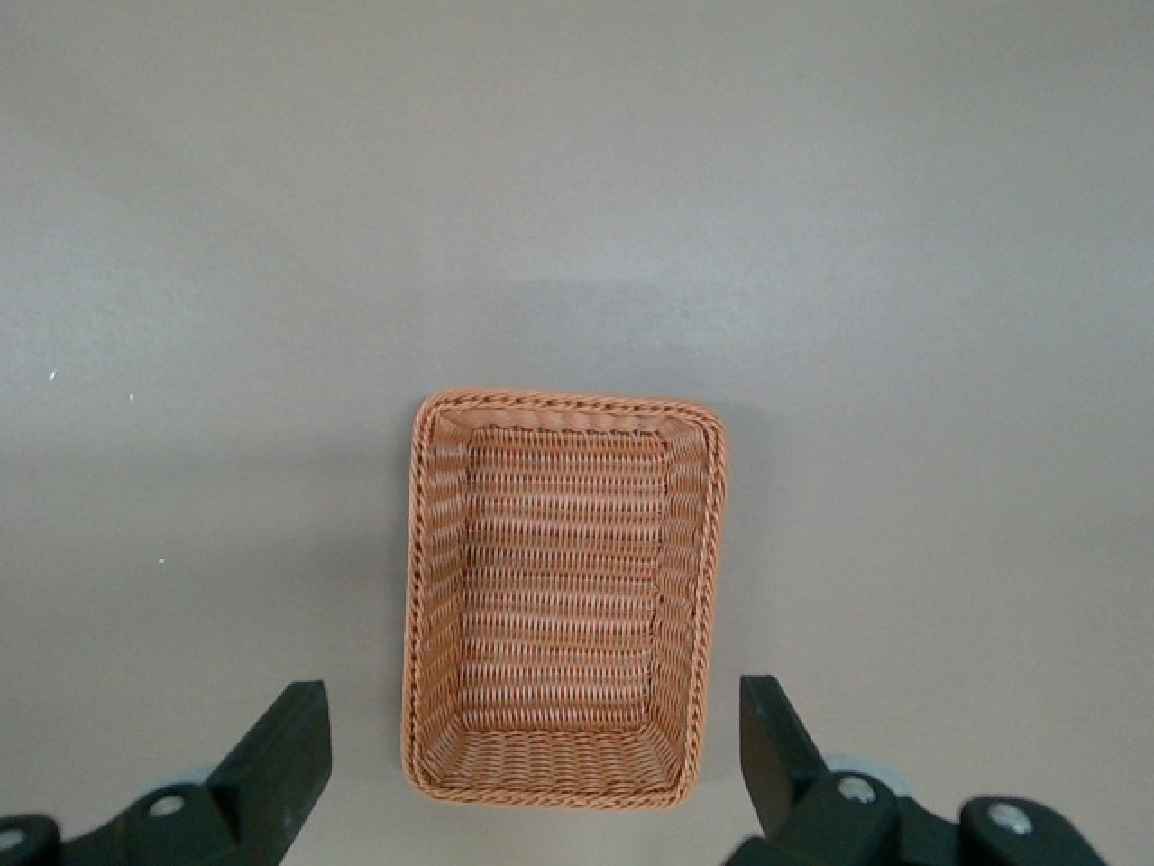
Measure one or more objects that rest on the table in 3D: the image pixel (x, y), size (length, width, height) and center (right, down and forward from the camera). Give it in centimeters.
- brown wicker basket: [563, 547]; [32.8, 23.9, 6.1]; [-1.3, 13.3, 57.5] cm

